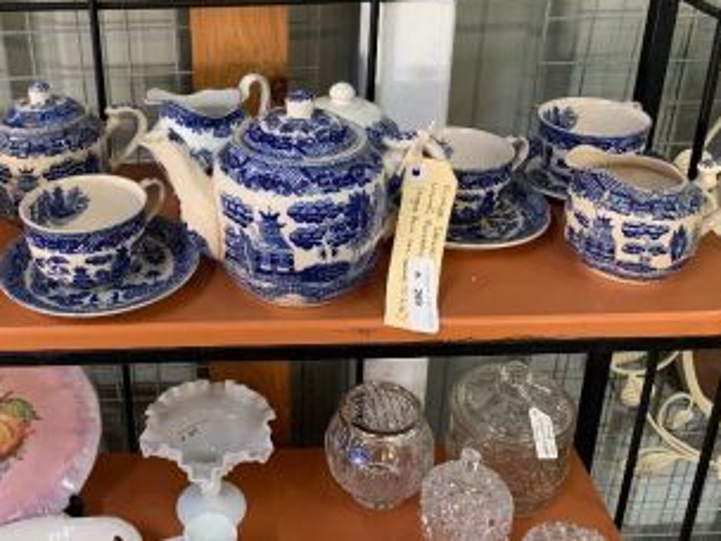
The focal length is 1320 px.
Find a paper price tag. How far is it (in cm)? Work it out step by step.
Pixel: (420, 245)
Edge pixels: (409, 328), (432, 160)
Apparent size = sqrt((432 - 409)^2 + (328 - 160)^2) = 170 px
Physical size ≈ 11.2 cm
Depth = focal length * physical size / apparent size = 1320 * 11.2 / 170 = 87.0 cm
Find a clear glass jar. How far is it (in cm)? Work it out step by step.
Pixel: (515, 428)
Edge pixels: (477, 368), (556, 492)
Apparent size = sqrt((556 - 477)^2 + (492 - 368)^2) = 147 px
Physical size ≈ 12.5 cm
Depth = focal length * physical size / apparent size = 1320 * 12.5 / 147 = 112.2 cm
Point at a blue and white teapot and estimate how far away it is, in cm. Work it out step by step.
Pixel: (288, 200)
Edge pixels: (143, 143), (385, 219)
Apparent size = sqrt((385 - 143)^2 + (219 - 143)^2) = 254 px
Physical size ≈ 16.1 cm
Depth = focal length * physical size / apparent size = 1320 * 16.1 / 254 = 83.7 cm
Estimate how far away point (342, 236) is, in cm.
82.9
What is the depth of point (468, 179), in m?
0.913
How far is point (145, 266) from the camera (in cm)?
90.6
